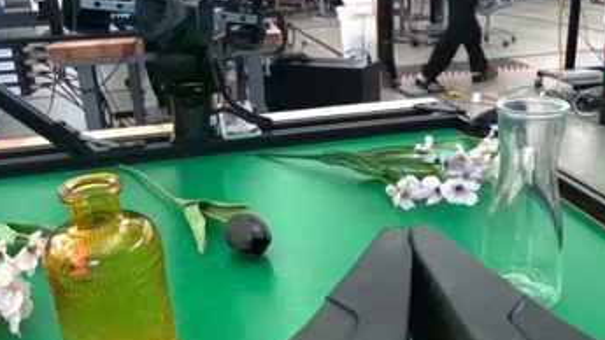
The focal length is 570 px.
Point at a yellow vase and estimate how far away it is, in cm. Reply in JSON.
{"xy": [107, 279], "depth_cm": 32.0}
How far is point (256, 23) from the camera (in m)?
0.607
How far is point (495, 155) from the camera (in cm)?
68.3
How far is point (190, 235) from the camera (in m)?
0.579
